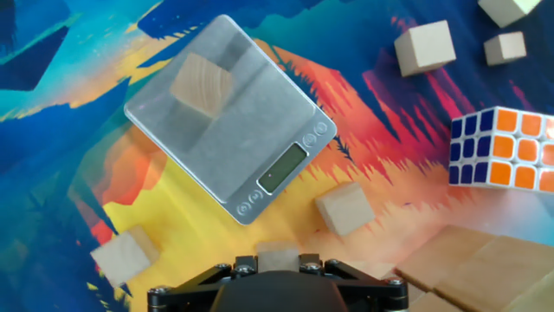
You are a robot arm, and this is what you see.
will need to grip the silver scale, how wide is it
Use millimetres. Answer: Roughly 125 millimetres.
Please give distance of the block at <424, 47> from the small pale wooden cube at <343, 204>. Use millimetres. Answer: It comes to 133 millimetres.
